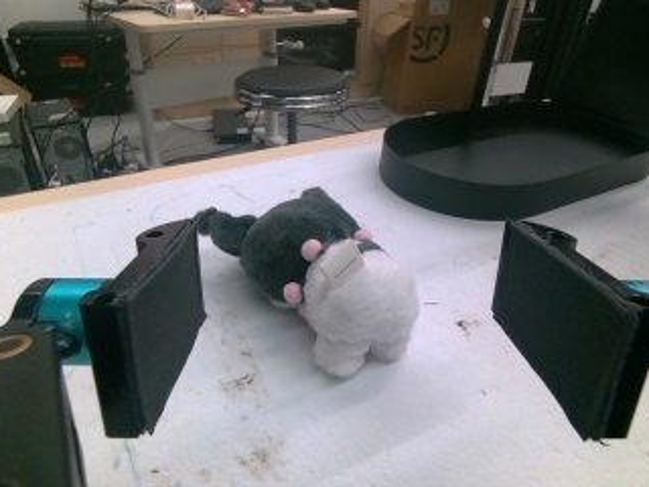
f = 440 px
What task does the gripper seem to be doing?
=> It seems to be positioned to grasp the soft item between its open jaws.
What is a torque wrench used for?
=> It is used to tighten a bolt or nut to a specific torque.
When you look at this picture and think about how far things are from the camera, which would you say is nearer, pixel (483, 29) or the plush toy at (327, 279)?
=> plush toy at (327, 279)
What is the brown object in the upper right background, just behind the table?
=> A cardboard box
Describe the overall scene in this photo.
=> A dark grey and white stuffed animal lies on a white work surface between two black gripper jaws, with a black oval tray behind it. In the background are a round stool, a desk, a cardboard box and many loose cables on the floor. It looks like a lab or workshop.
